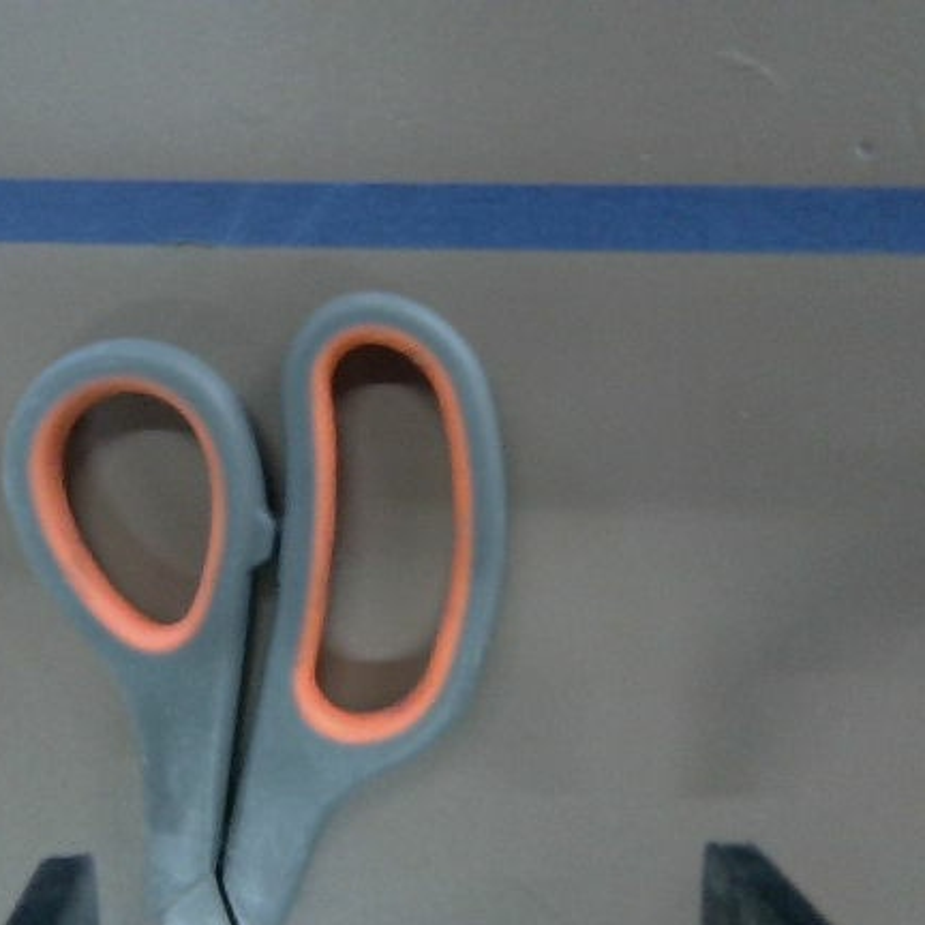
Which way should the wrist camera pan, left or right, to bring the scissors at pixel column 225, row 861 to the middle of the image?
left
Sliding the camera sideways to centre the scissors, which way should it move, left or right?
left
